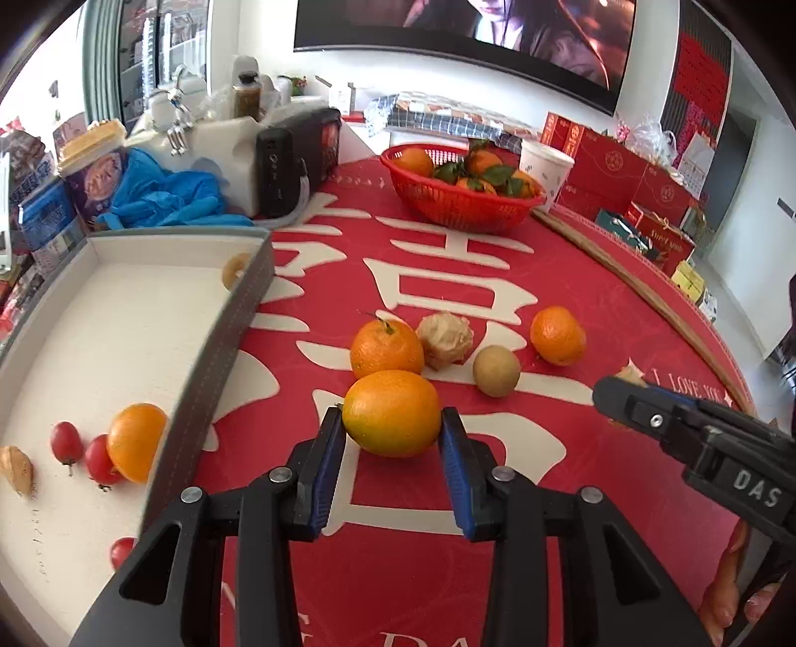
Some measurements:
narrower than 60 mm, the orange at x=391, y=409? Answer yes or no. yes
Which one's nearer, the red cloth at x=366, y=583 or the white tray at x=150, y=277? the red cloth
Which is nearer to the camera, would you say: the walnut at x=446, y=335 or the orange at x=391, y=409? the orange
